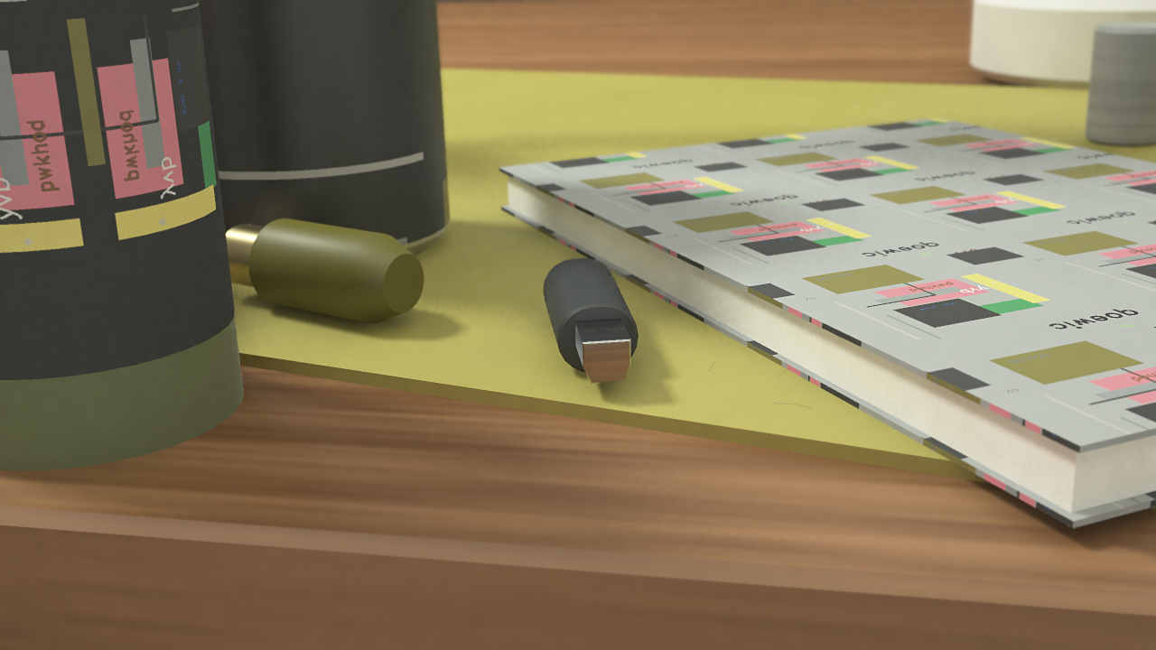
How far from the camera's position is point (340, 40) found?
280mm

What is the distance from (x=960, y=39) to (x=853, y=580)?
62.2cm

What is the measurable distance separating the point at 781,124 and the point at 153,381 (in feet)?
1.010

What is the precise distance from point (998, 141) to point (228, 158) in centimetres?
20.7

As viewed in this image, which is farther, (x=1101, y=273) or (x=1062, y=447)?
(x=1101, y=273)

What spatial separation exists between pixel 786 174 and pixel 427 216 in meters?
0.091

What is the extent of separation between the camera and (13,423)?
0.662ft

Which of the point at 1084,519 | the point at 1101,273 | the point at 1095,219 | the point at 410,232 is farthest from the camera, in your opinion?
the point at 410,232

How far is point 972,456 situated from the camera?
189mm

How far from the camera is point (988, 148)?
1.163 ft

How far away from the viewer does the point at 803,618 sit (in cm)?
16.8

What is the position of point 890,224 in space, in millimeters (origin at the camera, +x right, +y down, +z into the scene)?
(66, -21, 278)

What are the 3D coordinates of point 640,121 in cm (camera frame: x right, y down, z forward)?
(2.3, -7.5, 48.5)

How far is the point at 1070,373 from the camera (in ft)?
0.626

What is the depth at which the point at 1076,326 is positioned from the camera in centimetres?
21.1

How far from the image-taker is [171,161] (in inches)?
7.99

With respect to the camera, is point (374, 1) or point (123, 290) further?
point (374, 1)
